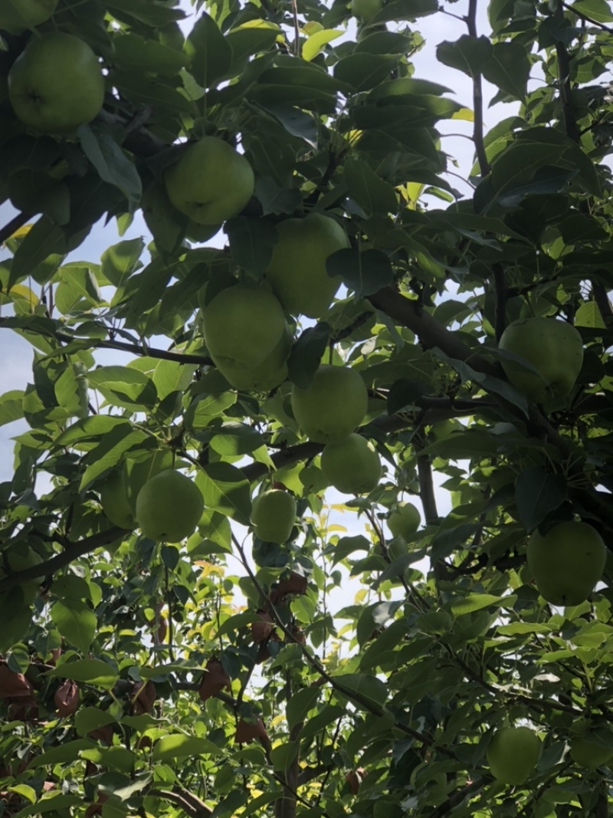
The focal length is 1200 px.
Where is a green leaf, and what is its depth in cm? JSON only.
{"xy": [111, 162], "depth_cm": 85.8}
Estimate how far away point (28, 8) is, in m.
0.84
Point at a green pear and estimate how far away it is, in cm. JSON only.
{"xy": [306, 264], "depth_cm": 100.5}
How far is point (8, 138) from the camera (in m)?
0.90
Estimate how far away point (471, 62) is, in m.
1.26
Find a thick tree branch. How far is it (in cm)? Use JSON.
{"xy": [427, 328], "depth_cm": 110.4}
